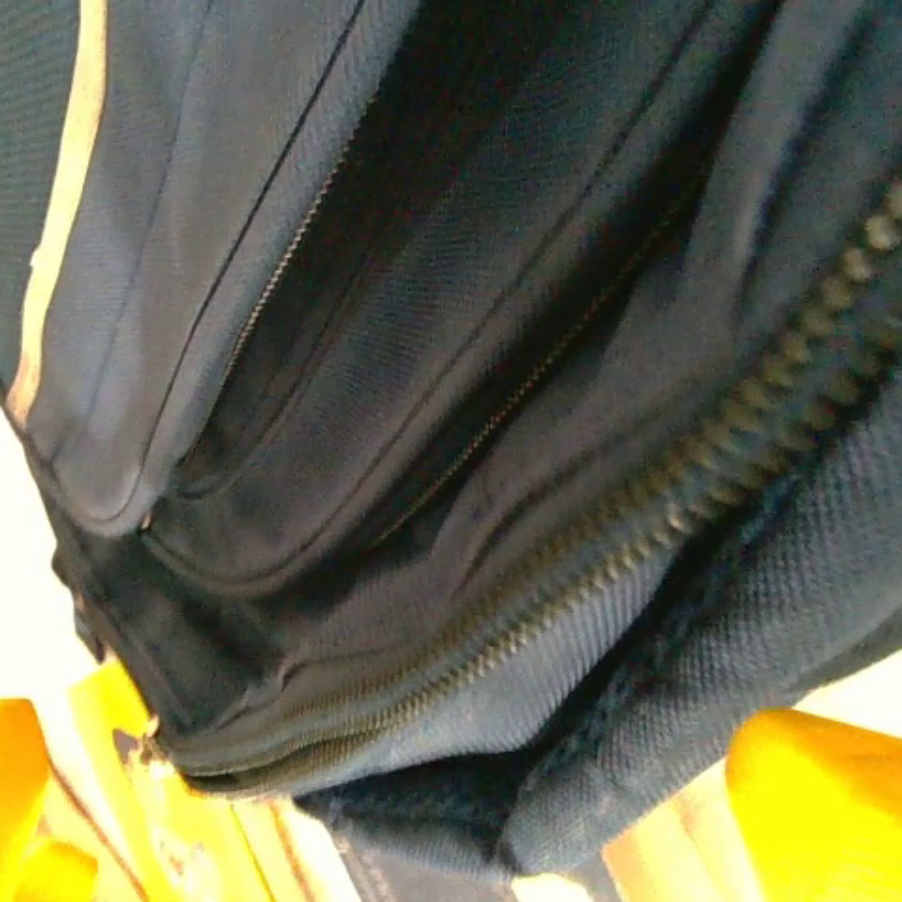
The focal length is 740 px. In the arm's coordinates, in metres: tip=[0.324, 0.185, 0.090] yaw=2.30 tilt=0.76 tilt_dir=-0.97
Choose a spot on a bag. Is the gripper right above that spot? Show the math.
Bag: at (485, 374)
Where the gripper would land: (446, 699)
Gap right in the image ≈ -0.013 m (measured parallel to the ground, though from here the point appears right of the landing spot)
Gap up in the image ≈ 0.040 m
Image right, in the arm's axes = (cos(yaw), sin(yaw)) = (cos(2.30), sin(2.30)) = (-0.666, 0.746)
Image up, in the arm's axes = (-sin(yaw), cos(yaw)) = (-0.746, -0.666)
Move = gap right * image right + gap up * image up = -0.013 * (-0.666, 0.746) + 0.040 * (-0.746, -0.666) = (-0.021, -0.036) m
Goal = tip + move = (0.324, 0.185) + (-0.021, -0.036) = (0.303, 0.149) m
Distance to move = sqrt((-0.021)^2 + (-0.036)^2) = 0.042 m
Lined up (within 0.02 m)? 0.042 >= 0.02, so no
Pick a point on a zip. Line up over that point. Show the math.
Zip: at (837, 348)
Where the gripper would land: (446, 699)
Gap right in the image ≈ 0.035 m
Gap up in the image ≈ 0.052 m
Image right, in the arm's axes = (cos(yaw), sin(yaw)) = (cos(2.30), sin(2.30)) = (-0.666, 0.746)
Image up, in the arm's axes = (-sin(yaw), cos(yaw)) = (-0.746, -0.666)
Move = gap right * image right + gap up * image up = 0.035 * (-0.666, 0.746) + 0.052 * (-0.746, -0.666) = (-0.062, -0.009) m
Goal = tip + move = (0.324, 0.185) + (-0.062, -0.009) = (0.262, 0.176) m
Distance to move = sqrt((-0.062)^2 + (-0.009)^2) = 0.063 m
Lined up before the move (within 0.02 m)? 0.063 >= 0.02, so no
